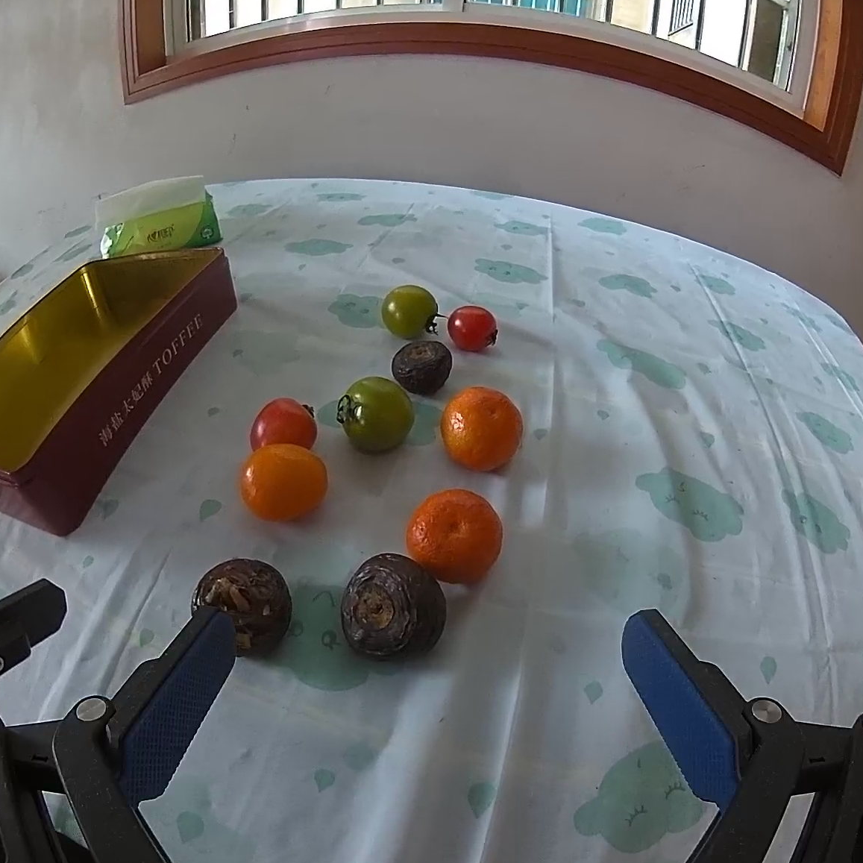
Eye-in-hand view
Q1. Is the dark fruit at x=394, y=606 down or up from the green tomato at x=373, y=411, going by the image? Return JSON.
A1. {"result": "down"}

Q2. Check this for me: is the green tomato at x=373, y=411 narrower than 0.065 metres? Return JSON.
A2. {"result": true}

